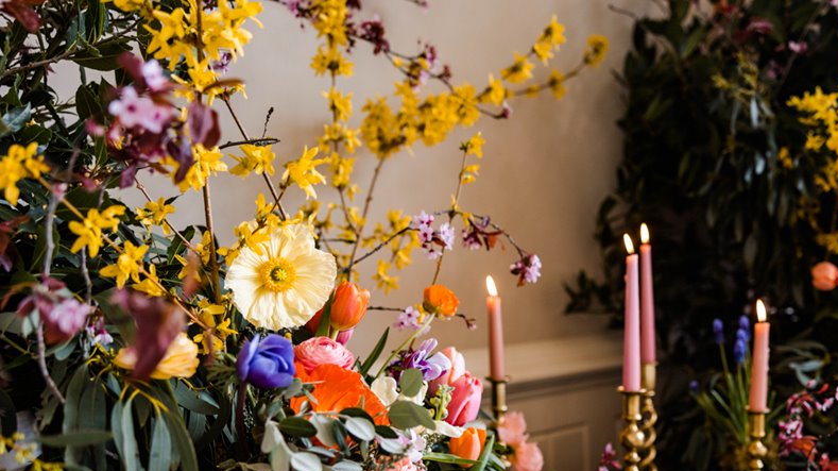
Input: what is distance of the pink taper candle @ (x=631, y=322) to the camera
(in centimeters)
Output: approximately 156 centimeters
